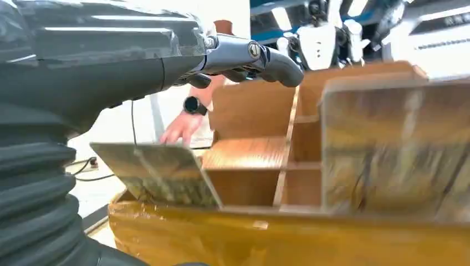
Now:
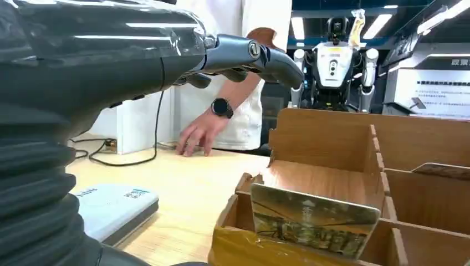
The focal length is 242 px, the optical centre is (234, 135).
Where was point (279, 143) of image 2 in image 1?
[218, 122]
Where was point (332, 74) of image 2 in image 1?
[318, 56]
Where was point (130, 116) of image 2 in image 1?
[108, 132]
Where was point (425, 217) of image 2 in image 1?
hidden
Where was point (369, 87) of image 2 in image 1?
[359, 62]
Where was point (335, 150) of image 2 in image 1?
[271, 118]
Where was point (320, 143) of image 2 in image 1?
[256, 114]
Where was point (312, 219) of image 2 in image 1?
[161, 170]
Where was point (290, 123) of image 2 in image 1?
[224, 101]
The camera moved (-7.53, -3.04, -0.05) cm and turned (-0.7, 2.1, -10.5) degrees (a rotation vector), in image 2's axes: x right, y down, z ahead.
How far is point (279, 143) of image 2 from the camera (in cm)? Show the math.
Match in image 1: (218, 122)
Lens distortion: small
Corrected for the turn = (218, 122) rotated by (0.7, -2.1, 10.5) degrees = (212, 115)
Disparity in x = 212 − 279 = -67 px
Pixels from centre = 212 − 234 = -22 px
Depth = (focal length × move right − pixels from centre × move ahead) / disparity = (242 × (-7.53) − (-22) × (-0.05)) / (-67) = (-1822.26 − 1.1) / (-67) = -1823.36 / (-67) = 27.2 cm
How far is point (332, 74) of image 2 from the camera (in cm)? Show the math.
Match in image 1: (318, 56)
Lens distortion: small
Corrected for the turn = (318, 56) rotated by (0.7, -2.1, 10.5) degrees = (322, 69)
Disparity in x = 322 − 332 = -10 px
Pixels from centre = 322 − 234 = 88 px
Depth = (focal length × move right − pixels from centre × move ahead) / disparity = (242 × (-7.53) − 88 × (-0.05)) / (-10) = (-1822.26 − (-4.4)) / (-10) = -1817.86 / (-10) = 181.8 cm
